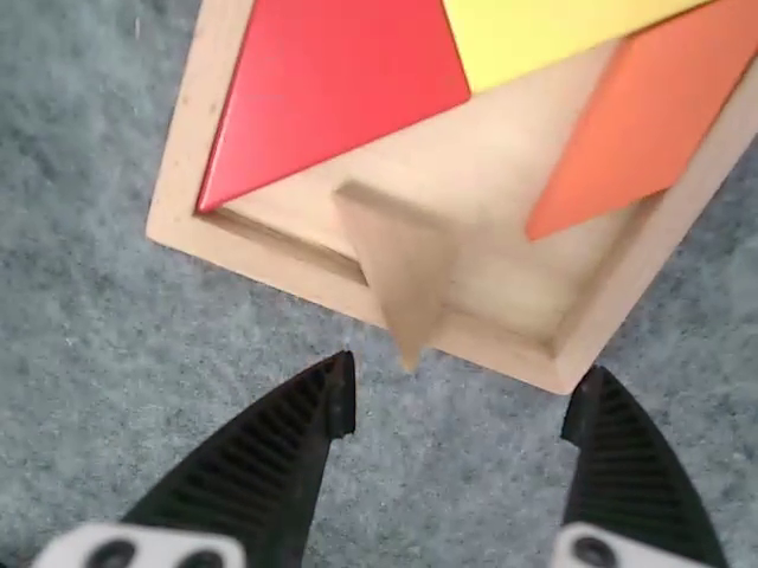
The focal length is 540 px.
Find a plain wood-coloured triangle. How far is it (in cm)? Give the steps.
Location: (398, 253)
Edges: (367, 280), (455, 241)
Size in pixels = sqrt((455 - 367)^2 + (280 - 241)^2) = 96 px
Physical size ≈ 2.5 cm
Distance = focal length * physical size / size in pixels = 540 * 2.5 / 96 = 14.1 cm
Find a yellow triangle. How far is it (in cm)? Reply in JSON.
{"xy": [533, 30], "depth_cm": 11.5}
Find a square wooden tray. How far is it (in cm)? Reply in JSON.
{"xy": [188, 188], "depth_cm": 13.0}
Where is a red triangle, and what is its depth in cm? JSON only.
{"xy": [333, 83], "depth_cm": 12.0}
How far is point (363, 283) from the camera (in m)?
0.141
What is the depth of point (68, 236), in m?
0.143
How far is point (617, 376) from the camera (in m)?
0.159
